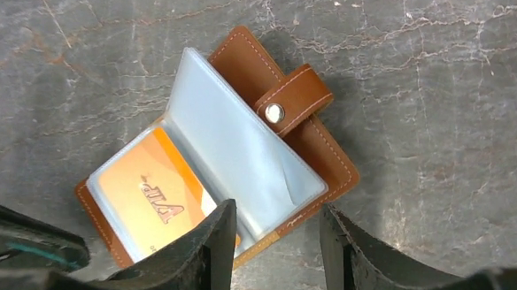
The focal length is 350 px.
Q1. am I lined up on the tan credit card to within 4 centimeters
True or false?
A1. False

Q2. How far forward must the end effector still travel before its fingertips come level with the tan credit card? In cm, please. Roughly is fine. Digits only.
A2. 4

